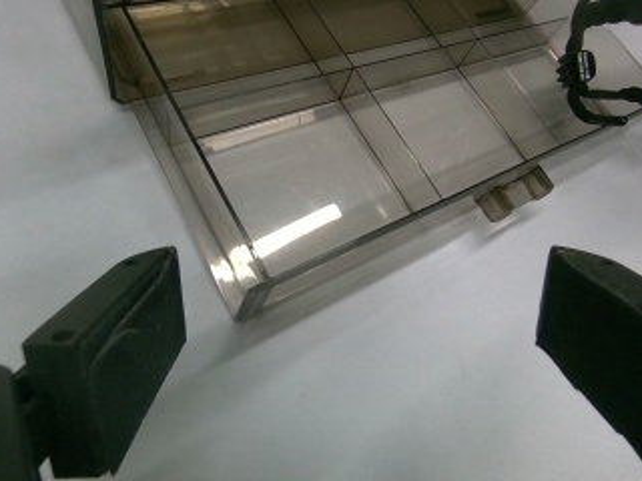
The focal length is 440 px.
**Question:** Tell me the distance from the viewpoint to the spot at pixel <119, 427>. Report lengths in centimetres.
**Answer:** approximately 6.7 centimetres

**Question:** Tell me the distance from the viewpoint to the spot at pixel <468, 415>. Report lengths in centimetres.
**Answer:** approximately 14.0 centimetres

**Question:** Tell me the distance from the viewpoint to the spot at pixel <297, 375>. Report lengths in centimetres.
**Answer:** approximately 13.1 centimetres

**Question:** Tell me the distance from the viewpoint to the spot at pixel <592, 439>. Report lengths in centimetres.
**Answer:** approximately 14.9 centimetres

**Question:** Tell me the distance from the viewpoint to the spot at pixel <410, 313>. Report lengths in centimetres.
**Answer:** approximately 15.0 centimetres

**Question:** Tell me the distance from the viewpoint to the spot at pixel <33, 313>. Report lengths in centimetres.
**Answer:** approximately 11.8 centimetres

